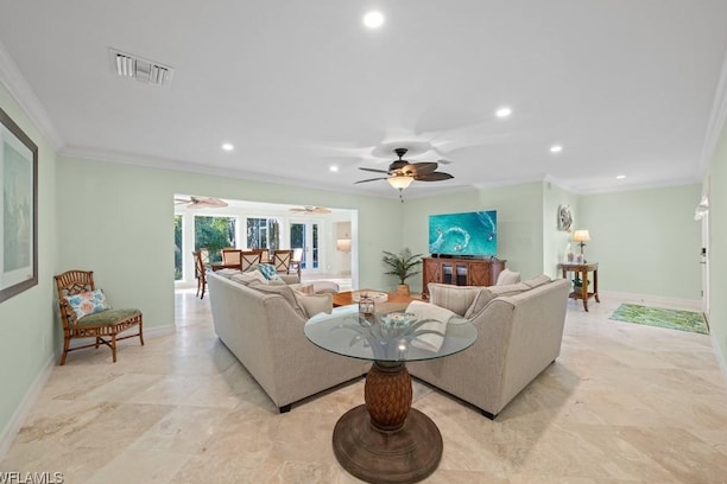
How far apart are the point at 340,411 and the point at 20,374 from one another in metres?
2.28

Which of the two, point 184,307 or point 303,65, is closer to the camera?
point 303,65

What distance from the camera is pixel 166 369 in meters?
2.92

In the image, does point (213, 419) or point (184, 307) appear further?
point (184, 307)

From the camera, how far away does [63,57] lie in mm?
1753

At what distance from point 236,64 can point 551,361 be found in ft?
11.9

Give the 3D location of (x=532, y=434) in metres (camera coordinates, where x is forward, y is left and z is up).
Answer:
(1.97, -1.08, -1.24)

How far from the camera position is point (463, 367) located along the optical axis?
226 centimetres

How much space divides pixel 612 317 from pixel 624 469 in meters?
3.82

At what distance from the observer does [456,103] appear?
2352 mm

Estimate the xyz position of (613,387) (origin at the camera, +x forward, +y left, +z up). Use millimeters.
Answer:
(2586, -2101, -1221)

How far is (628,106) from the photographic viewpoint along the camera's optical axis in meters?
2.44

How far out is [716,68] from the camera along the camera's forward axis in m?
1.91

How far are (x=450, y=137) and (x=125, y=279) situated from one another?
4152 millimetres

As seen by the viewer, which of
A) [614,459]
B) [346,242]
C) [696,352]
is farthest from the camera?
[346,242]

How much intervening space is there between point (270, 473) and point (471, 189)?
5.60 m

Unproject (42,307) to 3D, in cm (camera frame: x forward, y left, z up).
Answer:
(272, 289, -59)

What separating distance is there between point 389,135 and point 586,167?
333 centimetres

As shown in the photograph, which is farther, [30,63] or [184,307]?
[184,307]

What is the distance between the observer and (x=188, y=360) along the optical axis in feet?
10.3

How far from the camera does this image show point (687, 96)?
90.1 inches

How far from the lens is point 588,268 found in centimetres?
524

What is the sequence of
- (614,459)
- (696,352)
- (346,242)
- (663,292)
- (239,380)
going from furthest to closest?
(346,242)
(663,292)
(696,352)
(239,380)
(614,459)
